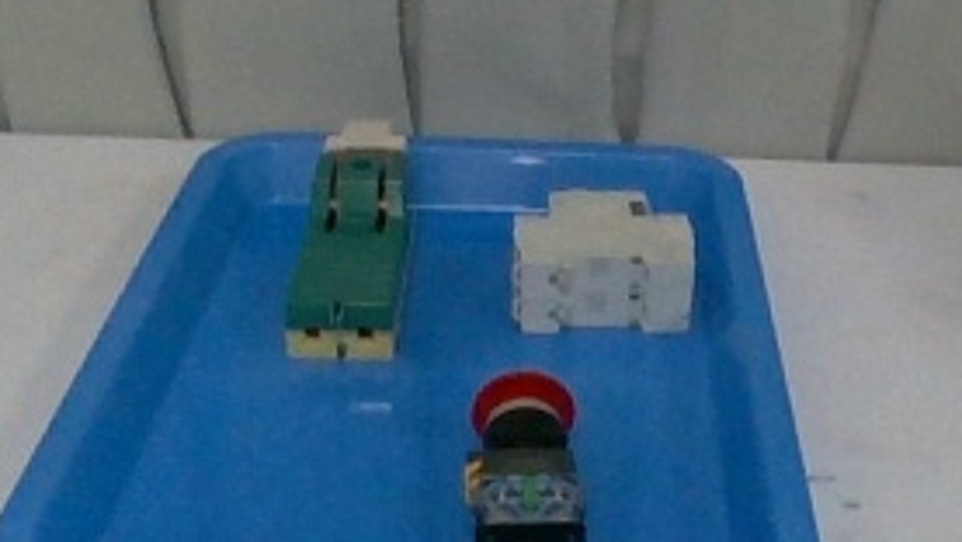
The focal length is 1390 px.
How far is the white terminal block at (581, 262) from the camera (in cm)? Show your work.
Real span ~ 7.4 cm
Opposite edges: (515, 262), (692, 262)
Apparent span = 692 - 515 = 177 px
Depth = focal length * real span / apparent span = 1390 * 7.4 / 177 = 58.1 cm
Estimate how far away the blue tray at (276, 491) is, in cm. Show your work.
Real span ~ 26.0 cm
Opposite edges: (82, 368), (787, 402)
Apparent span = sqrt((787 - 82)**2 + (402 - 368)**2) = 706 px
Depth = focal length * real span / apparent span = 1390 * 26.0 / 706 = 51.2 cm
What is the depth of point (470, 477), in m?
0.466
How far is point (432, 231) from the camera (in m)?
0.671
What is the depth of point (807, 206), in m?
0.710
